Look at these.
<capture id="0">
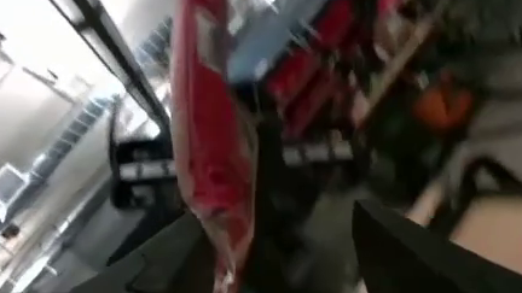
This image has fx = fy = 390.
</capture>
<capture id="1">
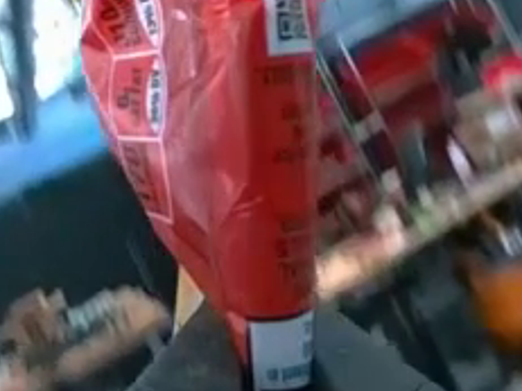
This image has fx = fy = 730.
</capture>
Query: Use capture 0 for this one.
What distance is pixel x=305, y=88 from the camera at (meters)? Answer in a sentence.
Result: Pixel x=305, y=88 lies at roughly 4.54 m from the camera.
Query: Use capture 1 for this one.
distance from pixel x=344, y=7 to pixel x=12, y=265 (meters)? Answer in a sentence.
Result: The actual distance between pixel x=344, y=7 and pixel x=12, y=265 is close to 2.36 m.
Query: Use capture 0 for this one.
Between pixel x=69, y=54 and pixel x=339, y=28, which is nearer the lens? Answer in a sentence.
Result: Between pixel x=339, y=28 and pixel x=69, y=54, the one that comes first in depth is pixel x=69, y=54.
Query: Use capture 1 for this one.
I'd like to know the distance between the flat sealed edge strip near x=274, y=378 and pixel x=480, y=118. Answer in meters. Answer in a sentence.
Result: The real-world distance between the flat sealed edge strip near x=274, y=378 and pixel x=480, y=118 is approximately 3.94 m.
